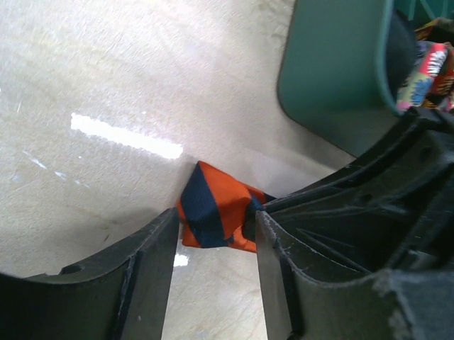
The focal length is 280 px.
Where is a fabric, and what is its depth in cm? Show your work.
Location: (215, 205)
Edge pixels: (209, 247), (233, 178)
Span in pixels = √((233 - 209)² + (247 - 178)²) = 73 px
True span ≈ 4.3 cm
Distance from the camera = focal length × true span / span in pixels = 280 × 4.3 / 73 = 16.5 cm
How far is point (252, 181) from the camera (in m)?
0.203
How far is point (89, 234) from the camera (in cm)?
13.8
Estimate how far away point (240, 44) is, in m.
0.193
